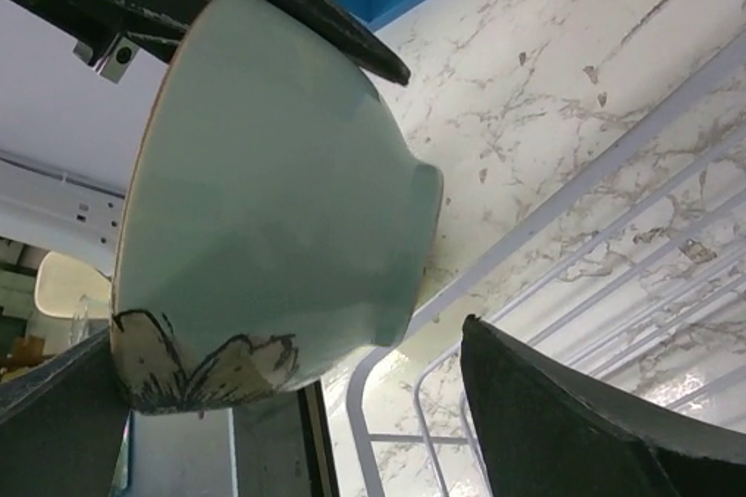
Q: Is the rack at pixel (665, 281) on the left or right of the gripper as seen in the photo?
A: right
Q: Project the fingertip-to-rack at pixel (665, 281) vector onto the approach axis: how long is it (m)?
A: 0.089
